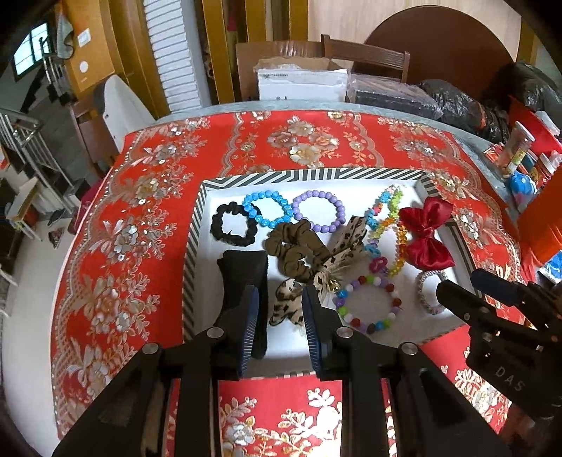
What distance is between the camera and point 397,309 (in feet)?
0.66

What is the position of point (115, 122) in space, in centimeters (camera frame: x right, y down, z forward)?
(-77.1, -52.5, 67.3)

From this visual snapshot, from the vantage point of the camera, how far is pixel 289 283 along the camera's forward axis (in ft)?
0.59

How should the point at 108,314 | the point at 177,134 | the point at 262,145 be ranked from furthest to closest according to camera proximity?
the point at 177,134 > the point at 262,145 > the point at 108,314

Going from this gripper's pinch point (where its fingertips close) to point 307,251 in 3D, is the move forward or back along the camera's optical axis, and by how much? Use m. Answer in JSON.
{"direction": "forward", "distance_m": 0.089}

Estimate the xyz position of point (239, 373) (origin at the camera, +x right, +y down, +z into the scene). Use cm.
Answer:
(-1.6, 5.1, 6.8)

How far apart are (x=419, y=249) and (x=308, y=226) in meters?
0.14

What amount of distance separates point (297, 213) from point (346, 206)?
0.07 meters

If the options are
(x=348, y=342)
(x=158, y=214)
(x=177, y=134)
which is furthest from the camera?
(x=177, y=134)

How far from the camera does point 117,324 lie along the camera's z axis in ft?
0.64

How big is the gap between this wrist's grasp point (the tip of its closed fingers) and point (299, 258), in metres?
0.09

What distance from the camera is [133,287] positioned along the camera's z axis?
22.3cm

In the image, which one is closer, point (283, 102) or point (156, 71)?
point (283, 102)

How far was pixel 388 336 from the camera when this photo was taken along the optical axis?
0.614ft

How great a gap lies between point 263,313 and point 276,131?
0.34m

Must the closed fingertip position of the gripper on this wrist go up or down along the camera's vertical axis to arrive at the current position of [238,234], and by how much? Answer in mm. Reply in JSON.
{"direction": "up", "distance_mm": 37}

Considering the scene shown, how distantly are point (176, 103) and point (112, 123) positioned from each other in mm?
350

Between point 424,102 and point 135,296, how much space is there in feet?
2.79

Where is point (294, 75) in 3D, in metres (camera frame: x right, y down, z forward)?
(0.035, -0.443, 0.474)

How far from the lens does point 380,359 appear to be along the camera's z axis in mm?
61

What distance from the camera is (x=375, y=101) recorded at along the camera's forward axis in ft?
1.62

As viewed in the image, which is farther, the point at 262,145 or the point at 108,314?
the point at 262,145

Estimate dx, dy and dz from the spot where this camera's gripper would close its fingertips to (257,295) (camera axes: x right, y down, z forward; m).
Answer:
(-0.014, -0.001, -0.009)

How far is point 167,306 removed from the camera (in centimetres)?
21.2

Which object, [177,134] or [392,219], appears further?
[177,134]

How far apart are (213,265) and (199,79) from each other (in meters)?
1.04

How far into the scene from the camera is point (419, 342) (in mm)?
177
